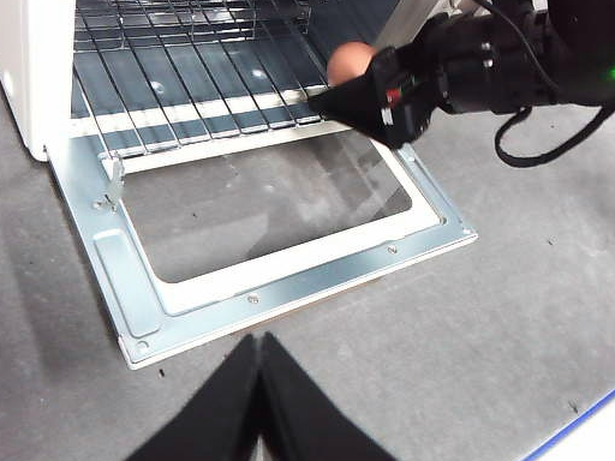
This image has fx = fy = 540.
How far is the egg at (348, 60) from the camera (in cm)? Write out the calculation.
Actual size ≈ 4.0 cm
Edges: (326, 70), (374, 50)
Size in the image = √((374 − 326)² + (70 − 50)²) = 52 px
Distance = focal length × actual size / size in the image = 540 × 4.0 / 52 = 41.5 cm
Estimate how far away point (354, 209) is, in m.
0.471
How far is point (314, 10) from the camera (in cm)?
53.0
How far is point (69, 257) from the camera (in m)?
0.364
